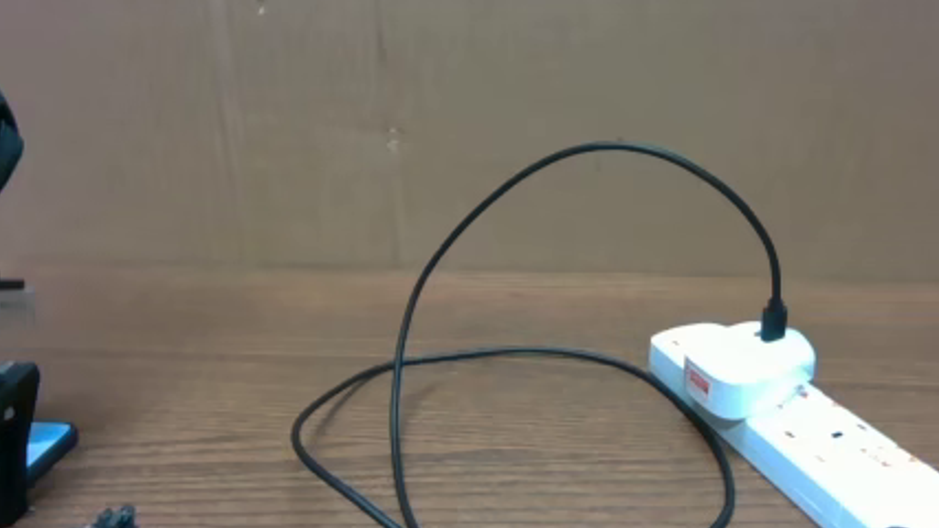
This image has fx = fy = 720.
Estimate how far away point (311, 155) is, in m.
0.615
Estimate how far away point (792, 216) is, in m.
0.593
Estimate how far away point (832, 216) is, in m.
0.590
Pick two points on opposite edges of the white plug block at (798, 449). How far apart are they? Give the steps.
Actual span ~ 5.6 cm
Edges: (770, 481), (839, 407)
Apparent span = sqrt((839 - 770)**2 + (481 - 407)**2) = 101 px
